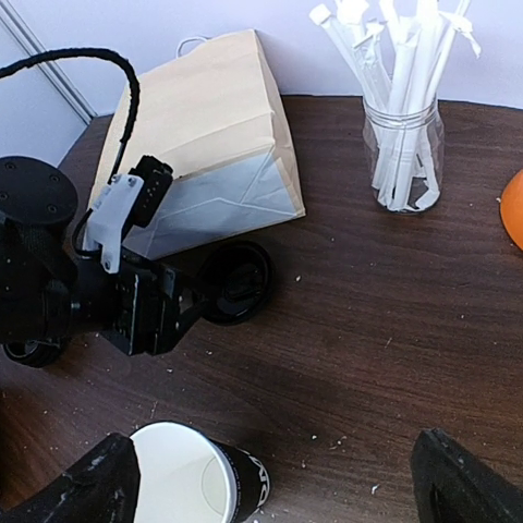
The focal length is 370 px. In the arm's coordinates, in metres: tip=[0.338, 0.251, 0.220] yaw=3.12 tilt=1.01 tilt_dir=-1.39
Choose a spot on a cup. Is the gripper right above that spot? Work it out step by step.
Cup: pixel (202, 479)
Where the gripper would land: (355, 461)
Offset right in the picture: about -0.131 m
Offset up in the picture: about -0.014 m
Picture right, in the arm's axes = (cos(yaw), sin(yaw)) = (cos(3.12), sin(3.12)) = (-1.000, 0.022)
Picture up, in the arm's axes = (-sin(yaw), cos(yaw)) = (-0.022, -1.000)
Move = offset right * picture right + offset up * picture up = -0.131 * (-1.000, 0.022) + (-0.014) * (-0.022, -1.000) = (0.131, 0.011) m
Target = tip + move = (0.338, 0.251) + (0.131, 0.011) = (0.469, 0.262) m
Length of the move = sqrt(0.131^2 + 0.011^2) = 0.131 m
Lined up (within 0.02 m)? 0.131 >= 0.02, so no
